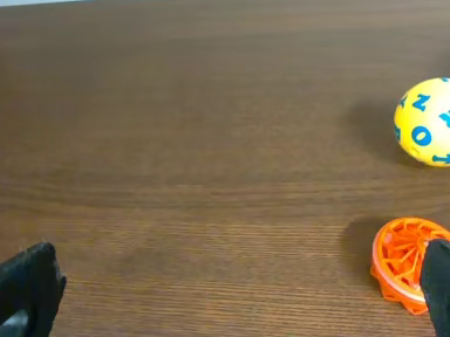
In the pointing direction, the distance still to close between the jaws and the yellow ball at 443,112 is 0.16 m.
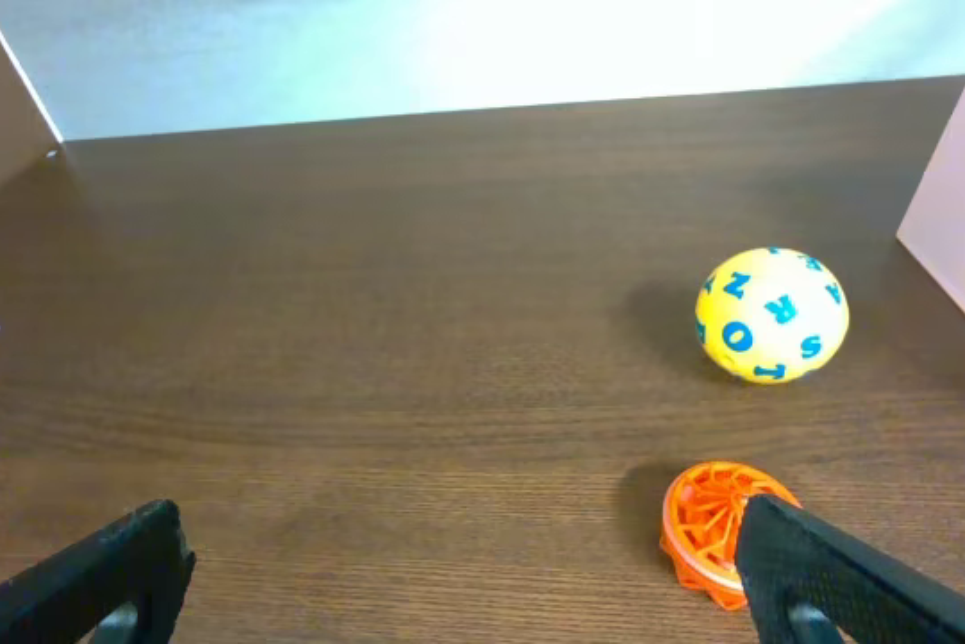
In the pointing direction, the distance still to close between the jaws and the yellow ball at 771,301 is 0.16 m.
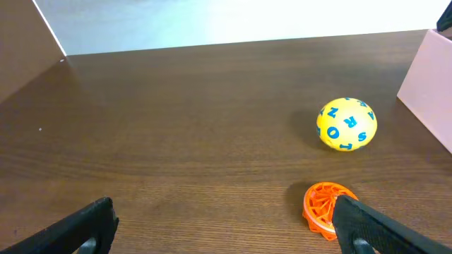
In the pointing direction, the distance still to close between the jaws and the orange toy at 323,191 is 0.11 m.
